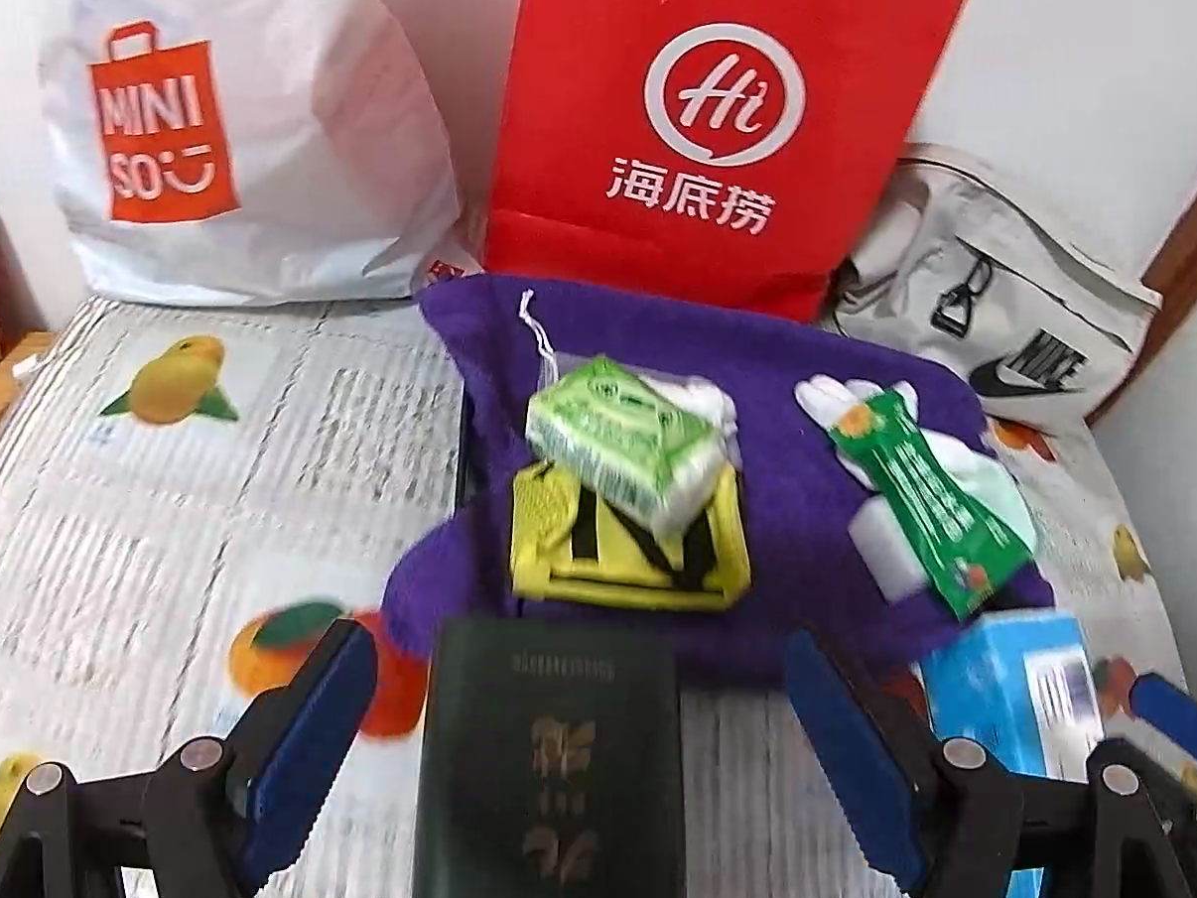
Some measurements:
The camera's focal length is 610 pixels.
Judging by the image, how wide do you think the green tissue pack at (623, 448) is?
5.1 cm
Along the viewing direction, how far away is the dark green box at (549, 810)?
15.1 cm
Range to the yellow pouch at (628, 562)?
25.1 cm
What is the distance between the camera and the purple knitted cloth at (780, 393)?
36.8 cm
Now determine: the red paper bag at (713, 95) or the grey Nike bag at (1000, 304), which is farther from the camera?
the grey Nike bag
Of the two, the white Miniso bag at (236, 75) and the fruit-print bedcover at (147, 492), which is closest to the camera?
the white Miniso bag
